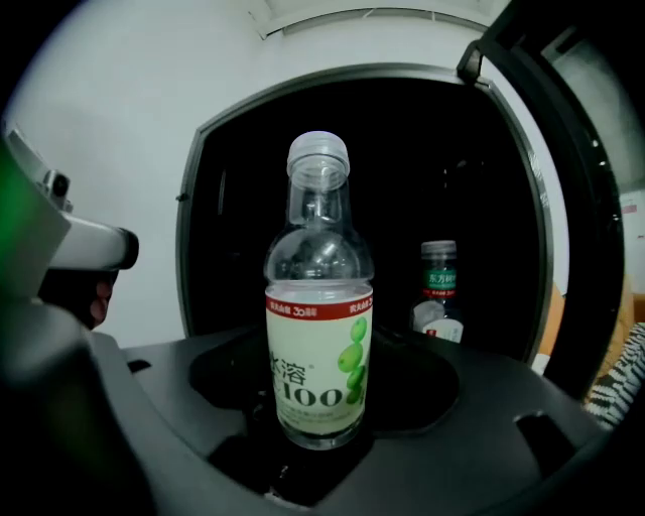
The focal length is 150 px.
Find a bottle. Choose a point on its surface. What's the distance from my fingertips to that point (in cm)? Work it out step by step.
Where the fingertips would meet: pixel (312, 324), depth ≈ 10.7 cm
Bottle: pixel (318, 269), depth ≈ 6.1 cm
Ahead = object depth − fingertip depth = 6.1 − 10.7 = -4.6 cm
Right of the fingertips ≈ 0.6 cm
Down from the fingertips ≈ -4.6 cm
Total distance = √(ahead² + right² + down²) = √((-4.6)² + 0.6² + (-4.6)²) = 6.5 cm
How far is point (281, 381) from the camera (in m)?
0.062
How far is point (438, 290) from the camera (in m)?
0.133
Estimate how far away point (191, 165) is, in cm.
13.7
